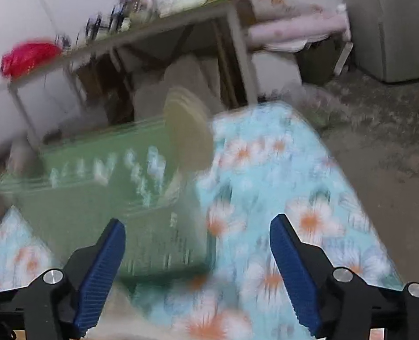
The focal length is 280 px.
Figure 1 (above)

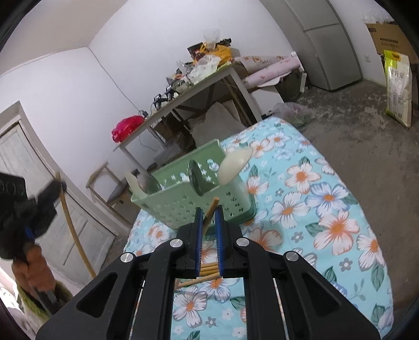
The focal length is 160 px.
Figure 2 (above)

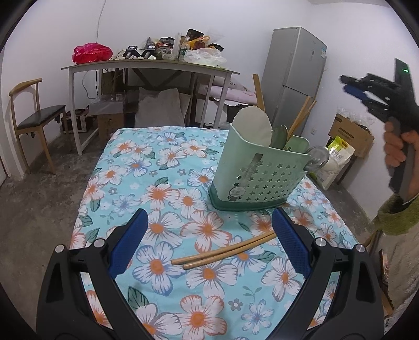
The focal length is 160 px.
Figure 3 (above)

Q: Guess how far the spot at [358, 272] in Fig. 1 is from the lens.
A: about 197 mm
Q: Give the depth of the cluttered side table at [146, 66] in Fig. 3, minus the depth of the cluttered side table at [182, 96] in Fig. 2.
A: -160 mm
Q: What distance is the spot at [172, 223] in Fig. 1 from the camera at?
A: about 207 mm
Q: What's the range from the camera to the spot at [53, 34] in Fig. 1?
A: about 2074 mm
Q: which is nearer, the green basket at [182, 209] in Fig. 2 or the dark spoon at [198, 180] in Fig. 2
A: the dark spoon
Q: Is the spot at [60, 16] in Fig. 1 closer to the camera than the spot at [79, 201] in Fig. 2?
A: no
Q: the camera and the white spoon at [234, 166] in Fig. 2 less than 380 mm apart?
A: yes
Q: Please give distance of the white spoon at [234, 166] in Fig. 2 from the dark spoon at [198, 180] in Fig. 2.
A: about 66 mm
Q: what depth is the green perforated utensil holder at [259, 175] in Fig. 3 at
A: about 241 mm
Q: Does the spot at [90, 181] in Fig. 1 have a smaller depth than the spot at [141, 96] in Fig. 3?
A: yes
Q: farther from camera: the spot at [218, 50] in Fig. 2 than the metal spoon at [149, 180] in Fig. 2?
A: yes
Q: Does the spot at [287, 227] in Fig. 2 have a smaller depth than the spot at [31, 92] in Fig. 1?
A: yes
